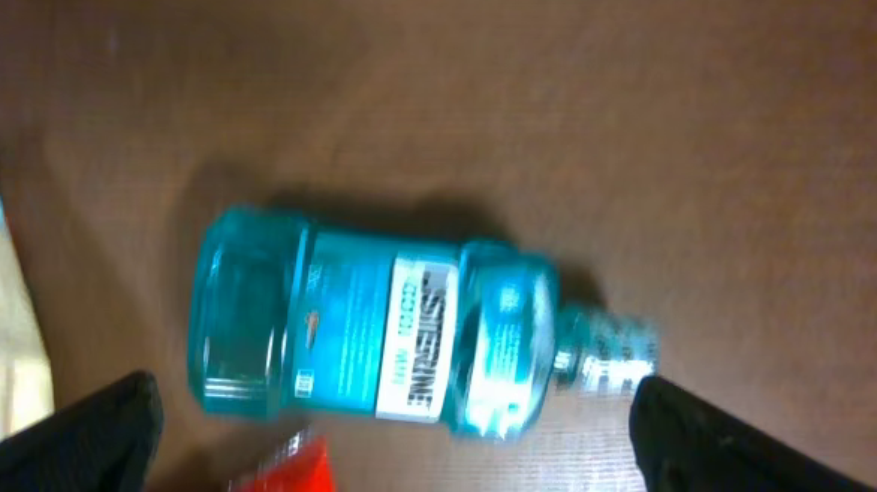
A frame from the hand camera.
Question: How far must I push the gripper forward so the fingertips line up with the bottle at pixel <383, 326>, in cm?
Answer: About 7 cm

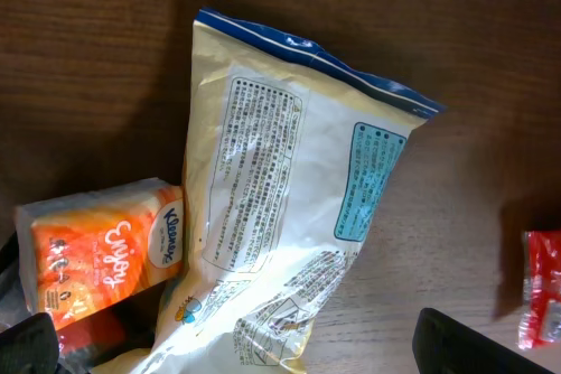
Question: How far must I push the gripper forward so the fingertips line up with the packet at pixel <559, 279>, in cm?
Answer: About 14 cm

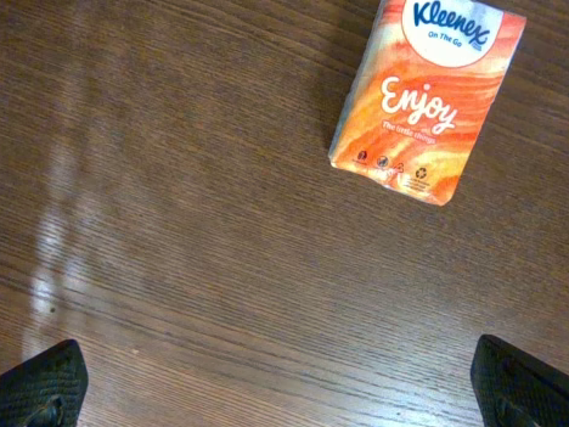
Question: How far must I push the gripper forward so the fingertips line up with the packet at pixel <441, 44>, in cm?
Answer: About 8 cm

